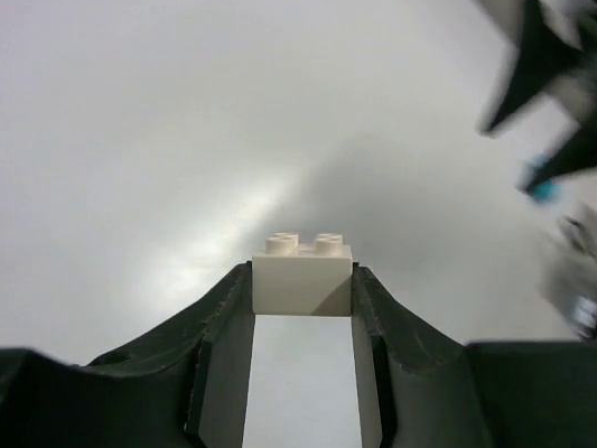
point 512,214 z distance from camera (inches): 23.2
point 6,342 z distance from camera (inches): 13.8
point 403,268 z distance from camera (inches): 19.7
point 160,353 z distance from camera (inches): 3.0
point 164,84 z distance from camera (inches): 18.1
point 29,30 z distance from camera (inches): 16.8
